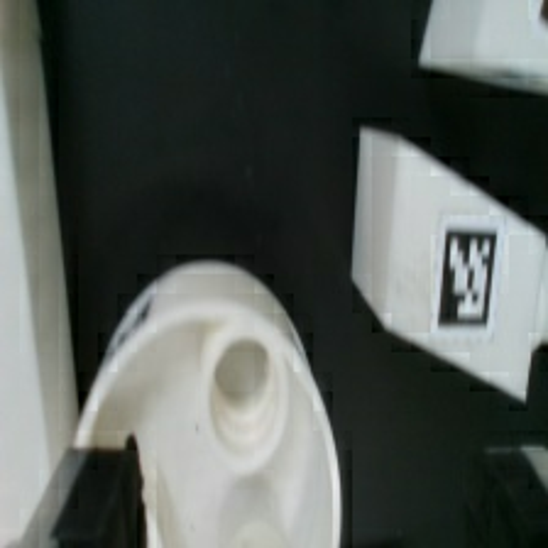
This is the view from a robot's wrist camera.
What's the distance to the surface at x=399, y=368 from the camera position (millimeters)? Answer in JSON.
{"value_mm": 181}
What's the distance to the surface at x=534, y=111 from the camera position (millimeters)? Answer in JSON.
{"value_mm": 173}
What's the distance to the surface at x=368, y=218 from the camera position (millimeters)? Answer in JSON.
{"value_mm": 153}
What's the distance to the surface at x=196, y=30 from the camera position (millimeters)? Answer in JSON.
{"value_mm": 146}
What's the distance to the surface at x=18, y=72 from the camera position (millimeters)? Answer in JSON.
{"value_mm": 121}
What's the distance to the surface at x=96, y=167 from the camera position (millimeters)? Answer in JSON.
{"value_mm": 148}
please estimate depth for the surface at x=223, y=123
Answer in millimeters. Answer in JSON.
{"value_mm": 153}
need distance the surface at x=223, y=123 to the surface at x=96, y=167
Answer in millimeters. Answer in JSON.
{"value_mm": 49}
